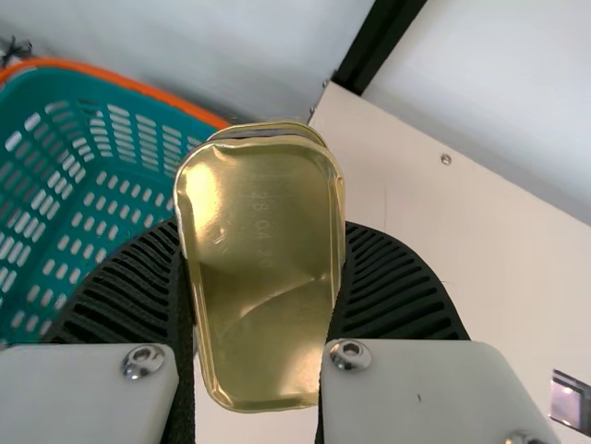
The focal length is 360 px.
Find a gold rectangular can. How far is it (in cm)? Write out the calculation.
Position in the image: (259, 191)
Edges: (189, 273), (343, 261)
Apparent size = √((343 - 189)² + (273 - 261)²) = 154 px
Real size ≈ 4.5 cm
Distance = focal length · real size / apparent size = 360 · 4.5 / 154 = 10.5 cm
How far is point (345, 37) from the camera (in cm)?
42.8
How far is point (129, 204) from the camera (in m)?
0.545
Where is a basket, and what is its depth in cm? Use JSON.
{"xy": [95, 141], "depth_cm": 49.8}
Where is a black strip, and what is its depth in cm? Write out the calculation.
Position in the image: (391, 18)
Edges: (361, 27), (392, 49)
Apparent size = √((392 - 361)² + (49 - 27)²) = 38 px
Real size ≈ 3.9 cm
Distance = focal length · real size / apparent size = 360 · 3.9 / 38 = 36.9 cm
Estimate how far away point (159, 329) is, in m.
0.080
